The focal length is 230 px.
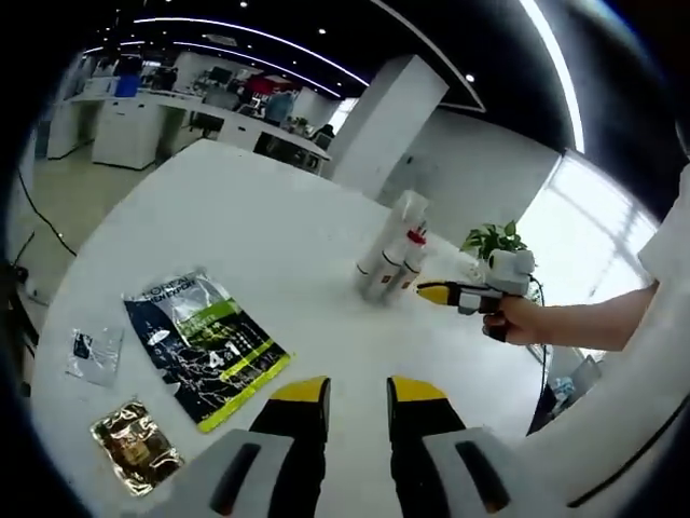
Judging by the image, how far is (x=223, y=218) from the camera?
31.9 centimetres

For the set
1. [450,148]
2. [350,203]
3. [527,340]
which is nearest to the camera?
[527,340]

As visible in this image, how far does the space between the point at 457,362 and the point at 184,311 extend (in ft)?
1.389

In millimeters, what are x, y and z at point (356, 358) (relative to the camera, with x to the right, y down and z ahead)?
(1, 101, 258)

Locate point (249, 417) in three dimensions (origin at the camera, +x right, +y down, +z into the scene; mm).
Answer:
(-84, 114, 141)

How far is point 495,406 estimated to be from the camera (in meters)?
0.315

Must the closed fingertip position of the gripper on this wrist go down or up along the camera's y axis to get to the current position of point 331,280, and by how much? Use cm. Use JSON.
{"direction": "up", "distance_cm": 4.0}

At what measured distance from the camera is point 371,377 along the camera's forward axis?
0.806 feet

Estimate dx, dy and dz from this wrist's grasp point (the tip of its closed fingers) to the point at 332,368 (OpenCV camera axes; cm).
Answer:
(-2.2, 5.1, 10.4)

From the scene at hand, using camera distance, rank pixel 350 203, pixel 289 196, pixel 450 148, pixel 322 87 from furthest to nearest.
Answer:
pixel 322 87 > pixel 450 148 > pixel 350 203 > pixel 289 196

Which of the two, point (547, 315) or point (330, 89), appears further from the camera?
point (330, 89)

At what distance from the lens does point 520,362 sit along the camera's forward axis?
56.3 centimetres

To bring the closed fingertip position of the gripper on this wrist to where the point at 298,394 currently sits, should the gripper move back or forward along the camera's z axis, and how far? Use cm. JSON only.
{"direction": "back", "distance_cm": 3.3}

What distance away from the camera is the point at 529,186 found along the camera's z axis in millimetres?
1900

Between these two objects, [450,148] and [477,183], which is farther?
[450,148]

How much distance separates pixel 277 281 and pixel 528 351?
100.1cm

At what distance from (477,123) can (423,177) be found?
1.241 meters

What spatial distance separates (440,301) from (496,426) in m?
0.257

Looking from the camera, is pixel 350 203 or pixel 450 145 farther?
pixel 450 145

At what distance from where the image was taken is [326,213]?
1.970 feet

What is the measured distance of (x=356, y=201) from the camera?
922mm

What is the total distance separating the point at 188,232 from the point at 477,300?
1.360 feet

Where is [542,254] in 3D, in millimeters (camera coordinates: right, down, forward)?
(1970, -201, 1791)

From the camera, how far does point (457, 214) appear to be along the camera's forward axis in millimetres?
2609

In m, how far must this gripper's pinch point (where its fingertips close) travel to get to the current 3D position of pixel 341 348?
0.140

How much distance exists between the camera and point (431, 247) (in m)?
1.042

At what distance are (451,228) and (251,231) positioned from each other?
2751mm
